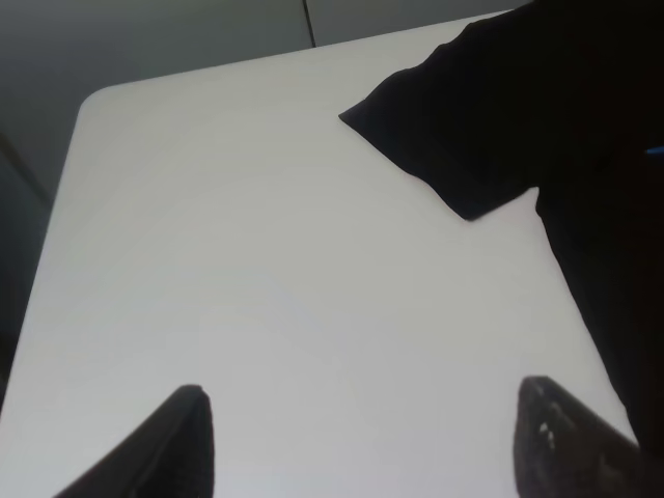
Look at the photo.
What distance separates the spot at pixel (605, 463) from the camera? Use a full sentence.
The spot at pixel (605, 463) sits 0.080 m from the camera.
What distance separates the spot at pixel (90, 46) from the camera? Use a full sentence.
The spot at pixel (90, 46) sits 0.716 m from the camera.
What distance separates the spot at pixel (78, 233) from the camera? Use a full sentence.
The spot at pixel (78, 233) sits 0.518 m from the camera.
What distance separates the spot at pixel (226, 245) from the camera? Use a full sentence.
The spot at pixel (226, 245) sits 0.486 m from the camera.
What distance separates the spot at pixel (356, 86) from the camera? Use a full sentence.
The spot at pixel (356, 86) sits 0.591 m from the camera.
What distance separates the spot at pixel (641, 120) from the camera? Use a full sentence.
The spot at pixel (641, 120) sits 0.502 m from the camera.
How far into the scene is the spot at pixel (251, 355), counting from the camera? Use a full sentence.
From the look of it, the spot at pixel (251, 355) is 0.419 m from the camera.
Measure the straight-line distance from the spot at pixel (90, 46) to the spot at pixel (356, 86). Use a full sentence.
Going straight from the spot at pixel (90, 46) to the spot at pixel (356, 86) covers 0.328 m.
